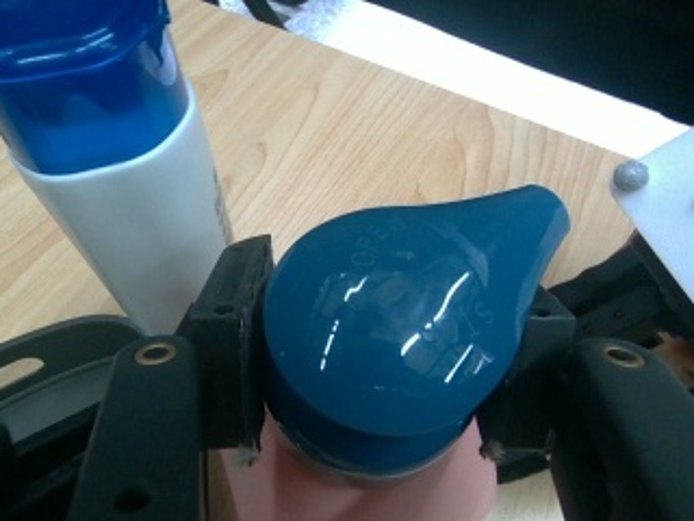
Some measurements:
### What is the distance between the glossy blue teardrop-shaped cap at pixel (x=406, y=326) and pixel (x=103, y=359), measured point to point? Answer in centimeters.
17.3

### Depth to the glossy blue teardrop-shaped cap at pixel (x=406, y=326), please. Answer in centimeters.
7.4

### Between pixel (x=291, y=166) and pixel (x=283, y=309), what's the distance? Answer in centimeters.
20.7

